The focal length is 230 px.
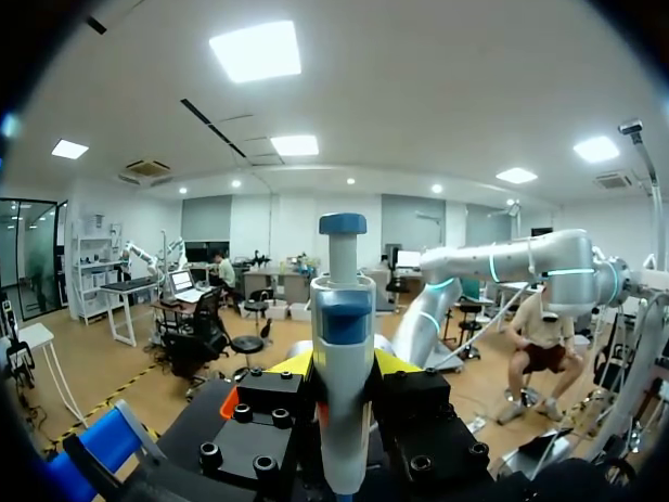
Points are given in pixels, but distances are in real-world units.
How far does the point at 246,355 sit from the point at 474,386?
7.235ft

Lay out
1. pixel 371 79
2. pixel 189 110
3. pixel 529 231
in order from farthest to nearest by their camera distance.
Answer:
1. pixel 529 231
2. pixel 189 110
3. pixel 371 79

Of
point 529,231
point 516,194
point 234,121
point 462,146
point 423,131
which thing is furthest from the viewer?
point 529,231

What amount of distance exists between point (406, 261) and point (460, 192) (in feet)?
6.79

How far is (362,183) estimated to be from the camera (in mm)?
4640

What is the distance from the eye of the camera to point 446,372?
6.351 feet

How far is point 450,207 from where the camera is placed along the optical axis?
5.39m

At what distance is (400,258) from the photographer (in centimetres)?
513.2

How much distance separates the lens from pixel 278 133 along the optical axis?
8.456 ft

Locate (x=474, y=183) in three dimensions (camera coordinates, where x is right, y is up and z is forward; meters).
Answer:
(2.704, 1.358, 3.770)

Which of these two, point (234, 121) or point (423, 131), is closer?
point (234, 121)

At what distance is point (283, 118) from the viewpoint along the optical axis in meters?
2.21

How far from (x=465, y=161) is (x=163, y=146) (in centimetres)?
442.8

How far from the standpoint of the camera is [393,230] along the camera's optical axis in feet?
17.79

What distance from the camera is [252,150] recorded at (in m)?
3.00

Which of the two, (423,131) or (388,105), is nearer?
(388,105)

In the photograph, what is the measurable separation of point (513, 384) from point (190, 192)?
20.917 ft

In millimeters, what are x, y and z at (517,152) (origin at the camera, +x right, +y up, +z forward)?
(2481, 1415, 2197)

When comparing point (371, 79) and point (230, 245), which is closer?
point (371, 79)

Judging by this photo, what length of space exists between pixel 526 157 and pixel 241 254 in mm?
6067

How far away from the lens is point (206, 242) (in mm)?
5330

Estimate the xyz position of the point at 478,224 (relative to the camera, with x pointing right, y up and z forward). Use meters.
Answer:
(3.855, 0.756, 5.303)

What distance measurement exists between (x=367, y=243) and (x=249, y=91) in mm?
4266
